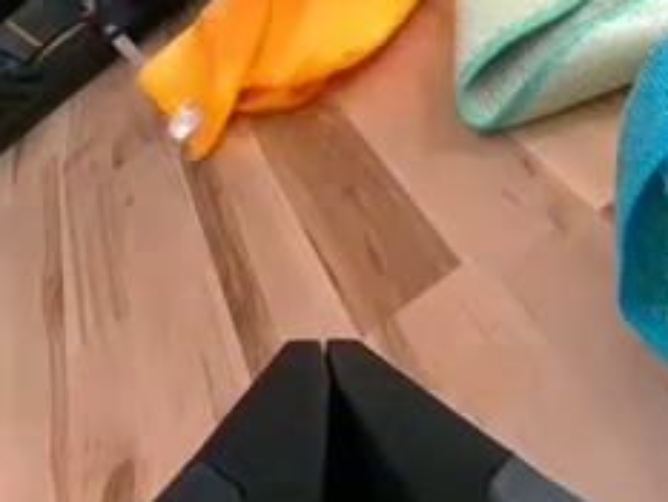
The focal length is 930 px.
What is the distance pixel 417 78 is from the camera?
425 millimetres

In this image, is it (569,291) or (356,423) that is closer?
(356,423)

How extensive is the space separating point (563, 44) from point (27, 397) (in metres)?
0.288

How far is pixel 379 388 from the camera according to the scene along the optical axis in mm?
91

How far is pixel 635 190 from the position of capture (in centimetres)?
24.2

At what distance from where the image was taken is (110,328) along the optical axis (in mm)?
434

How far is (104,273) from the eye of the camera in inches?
18.68

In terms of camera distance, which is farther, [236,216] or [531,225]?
[236,216]

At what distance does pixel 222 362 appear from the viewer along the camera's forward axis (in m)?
0.367

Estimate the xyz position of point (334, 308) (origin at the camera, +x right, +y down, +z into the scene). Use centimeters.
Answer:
(-0.1, 2.1, 35.1)

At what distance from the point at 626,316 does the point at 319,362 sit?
180 millimetres

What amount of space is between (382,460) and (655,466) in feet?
0.598

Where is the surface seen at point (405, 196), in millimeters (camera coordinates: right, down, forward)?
(28, -22, 374)

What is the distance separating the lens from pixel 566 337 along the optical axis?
28.3 centimetres

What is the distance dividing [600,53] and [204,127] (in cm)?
23.8

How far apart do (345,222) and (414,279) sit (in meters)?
0.058

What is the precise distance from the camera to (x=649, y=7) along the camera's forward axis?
1.117ft

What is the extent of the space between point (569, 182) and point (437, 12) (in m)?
0.162

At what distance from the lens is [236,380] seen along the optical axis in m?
0.355

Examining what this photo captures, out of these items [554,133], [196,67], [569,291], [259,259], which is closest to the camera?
[569,291]

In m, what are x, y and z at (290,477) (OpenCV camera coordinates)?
(-0.003, 0.017, 0.071)

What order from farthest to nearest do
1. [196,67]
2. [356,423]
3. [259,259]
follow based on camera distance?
[196,67]
[259,259]
[356,423]

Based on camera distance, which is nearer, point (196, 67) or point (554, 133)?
point (554, 133)
